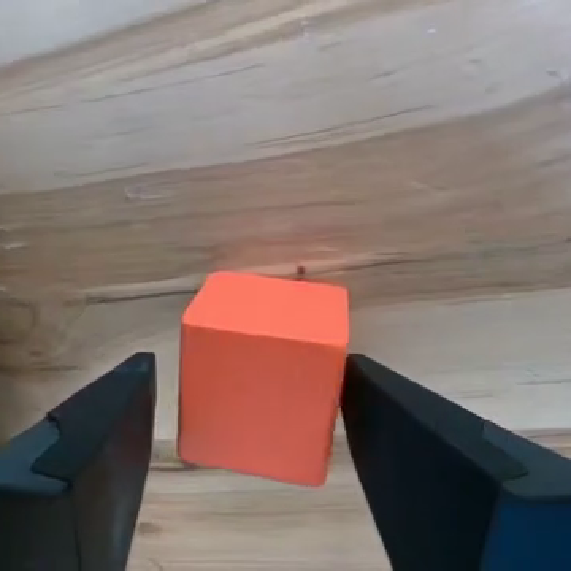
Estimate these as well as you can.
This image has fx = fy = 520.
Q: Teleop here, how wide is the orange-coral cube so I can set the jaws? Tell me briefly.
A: Looks like 30mm.
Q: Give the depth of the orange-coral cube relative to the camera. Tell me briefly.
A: Somewhere near 95mm.
